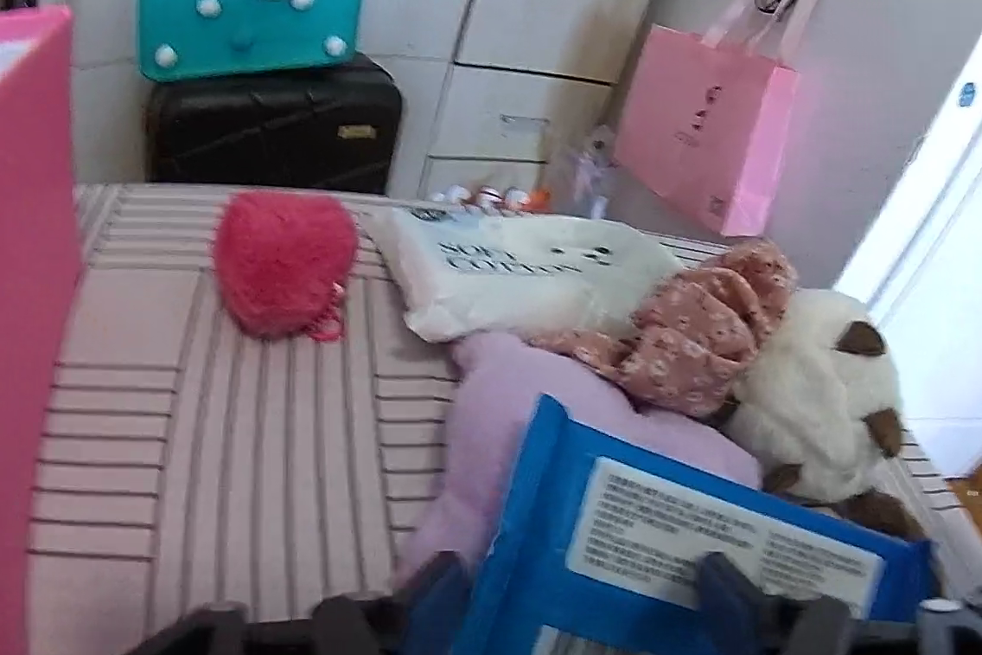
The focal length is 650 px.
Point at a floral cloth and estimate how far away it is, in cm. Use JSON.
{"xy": [704, 325], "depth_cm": 20.4}
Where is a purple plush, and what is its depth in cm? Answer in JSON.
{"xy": [507, 376], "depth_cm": 19.5}
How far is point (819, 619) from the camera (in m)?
0.090
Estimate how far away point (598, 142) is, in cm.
114.0
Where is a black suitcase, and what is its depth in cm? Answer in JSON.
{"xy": [324, 126], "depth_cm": 72.7}
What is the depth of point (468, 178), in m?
1.162
